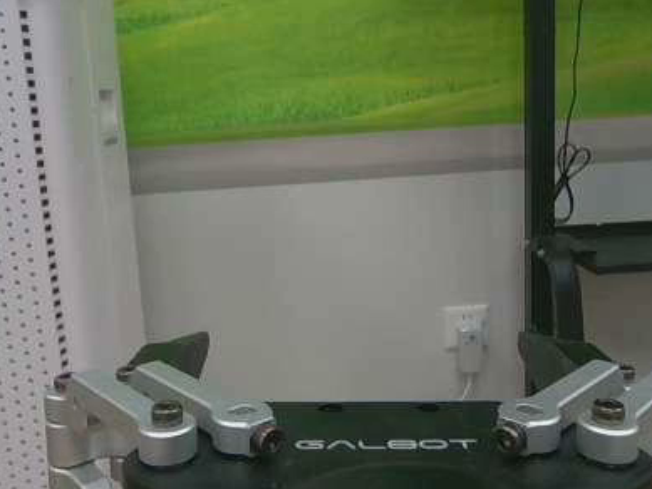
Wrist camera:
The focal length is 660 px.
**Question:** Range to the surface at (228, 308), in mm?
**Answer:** Approx. 1263 mm

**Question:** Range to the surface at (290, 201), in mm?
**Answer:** Approx. 1222 mm

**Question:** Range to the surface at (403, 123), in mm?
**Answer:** Approx. 1199 mm

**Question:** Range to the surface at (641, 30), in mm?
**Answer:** Approx. 1185 mm

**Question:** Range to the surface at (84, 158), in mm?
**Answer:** Approx. 759 mm

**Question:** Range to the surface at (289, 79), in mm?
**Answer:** Approx. 1169 mm

